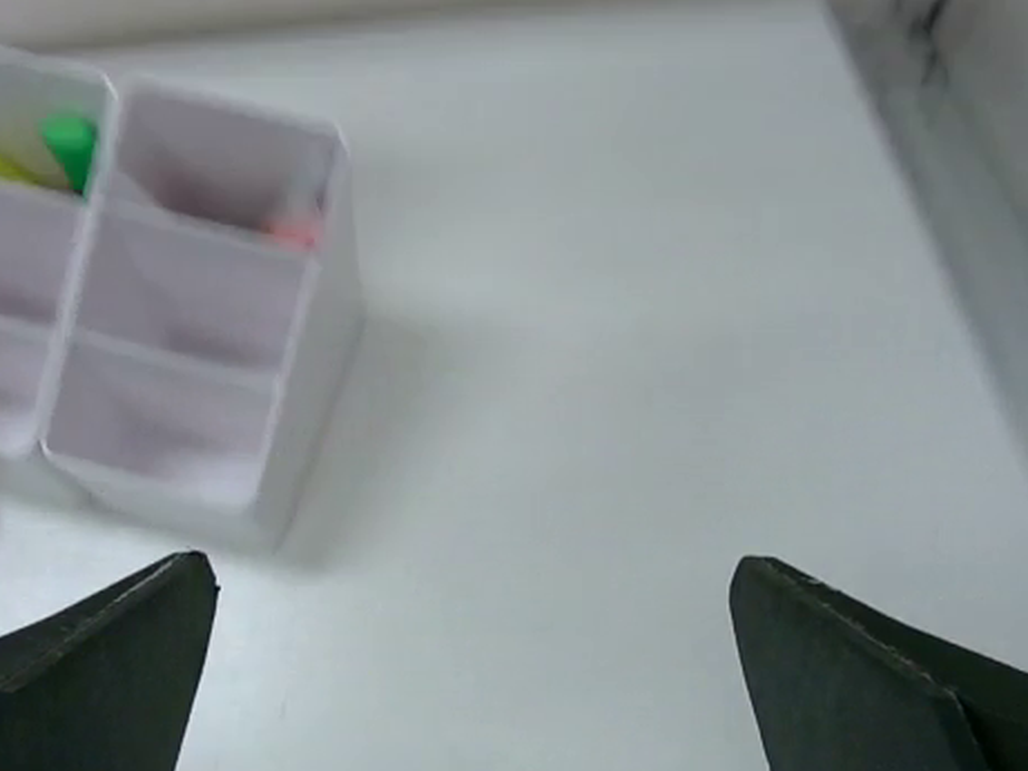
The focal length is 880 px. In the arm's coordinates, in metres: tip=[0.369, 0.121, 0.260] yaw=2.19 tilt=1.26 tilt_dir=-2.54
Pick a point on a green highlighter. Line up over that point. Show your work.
Green highlighter: at (70, 134)
Where the gripper would land: (450, 729)
Offset right in the picture: about -0.165 m
Offset up in the picture: about 0.233 m
Picture right, in the arm's axes = (cos(yaw), sin(yaw)) = (cos(2.19), sin(2.19)) = (-0.580, 0.814)
Picture up, in the arm's axes = (-sin(yaw), cos(yaw)) = (-0.814, -0.580)
Move = offset right * picture right + offset up * picture up = -0.165 * (-0.580, 0.814) + 0.233 * (-0.814, -0.580) = (-0.094, -0.269) m
Goal = tip + move = (0.369, 0.121) + (-0.094, -0.269) = (0.275, -0.148) m
Distance to move = sqrt((-0.094)^2 + (-0.269)^2) = 0.285 m
Lined up before moving (within 0.02 m)? 0.285 >= 0.02, so no
